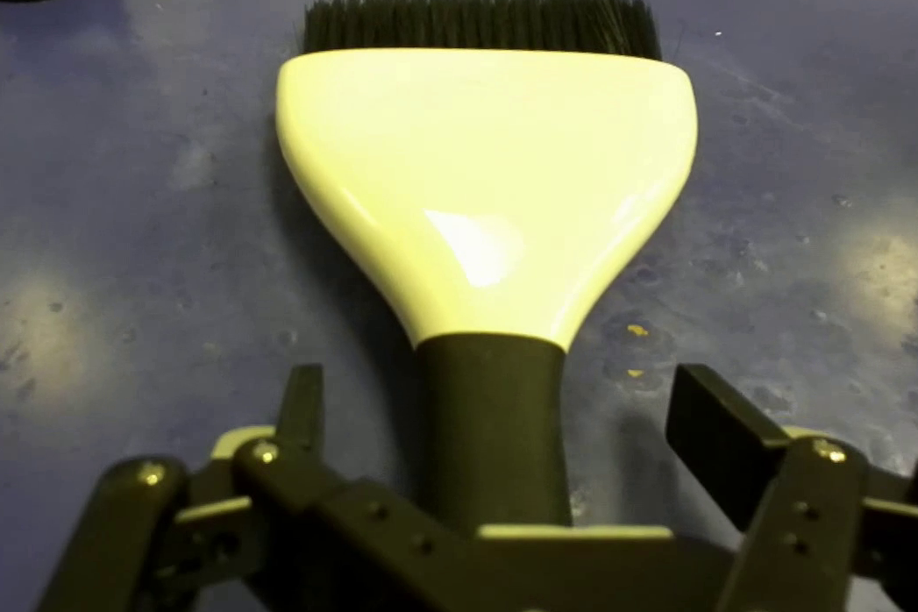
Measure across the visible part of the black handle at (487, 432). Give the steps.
Physical size ≈ 3.0 cm
Opposite edges: (428, 435), (560, 430)
Size in the image = √((560 − 428)² + (435 − 430)²) = 132 px
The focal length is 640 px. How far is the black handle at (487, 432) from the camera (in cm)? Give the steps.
Distance from the camera = focal length × physical size ÷ size in the image = 640 × 3.0 ÷ 132 = 14.5 cm
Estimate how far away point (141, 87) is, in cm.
26.2
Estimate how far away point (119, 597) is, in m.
0.081
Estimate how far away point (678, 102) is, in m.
0.204
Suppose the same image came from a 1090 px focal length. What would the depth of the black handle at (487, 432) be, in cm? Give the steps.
Distance from the camera = focal length × physical size ÷ size in the image = 1090 × 3.0 ÷ 132 = 24.8 cm
